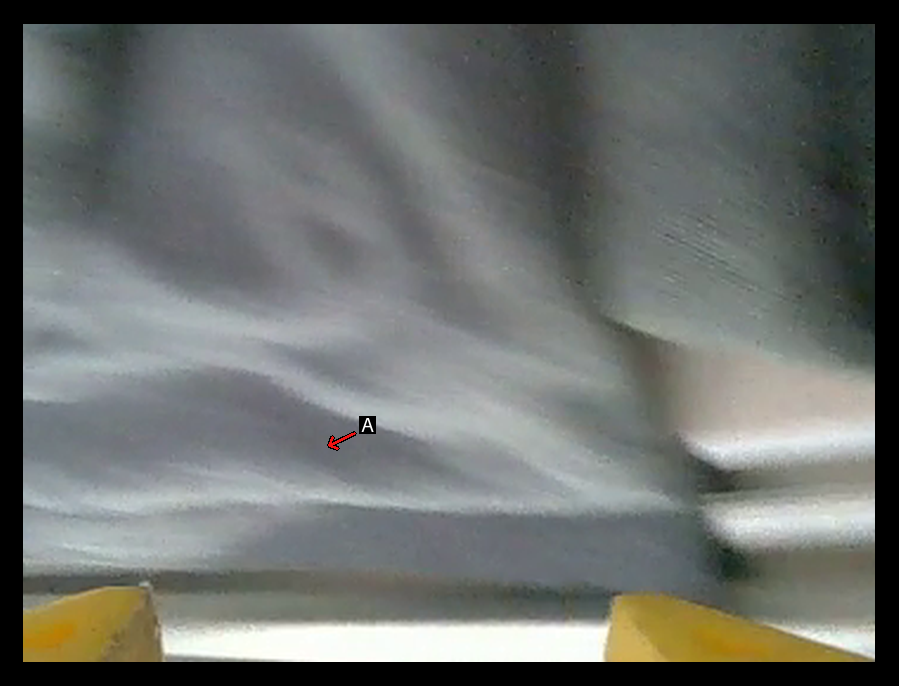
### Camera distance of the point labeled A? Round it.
6 inches

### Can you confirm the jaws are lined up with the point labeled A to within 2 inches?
yep

